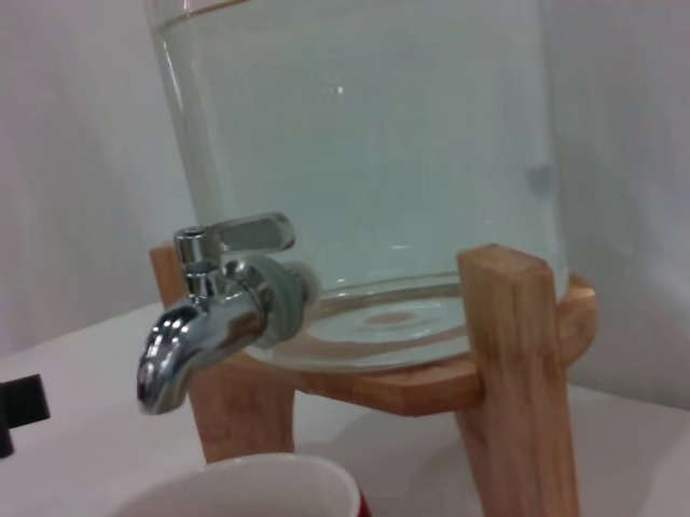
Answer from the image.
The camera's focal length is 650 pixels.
Which is farther away in this picture, pixel [481, 228] or pixel [110, 157]?
=> Pixel [110, 157].
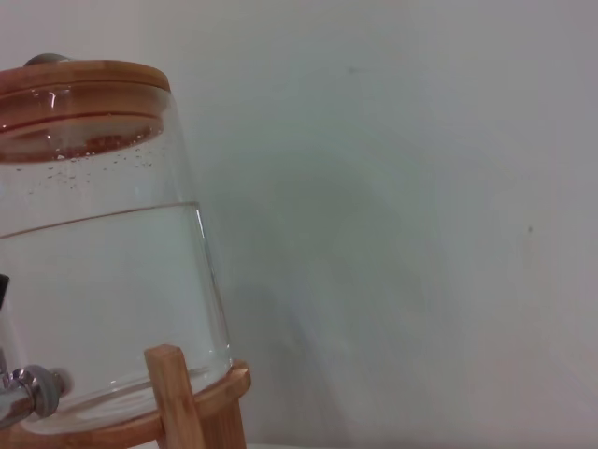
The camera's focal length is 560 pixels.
Which is farther away in this picture, pixel [515, 382] or the wooden stand located at [182, 398]?
=> Pixel [515, 382].
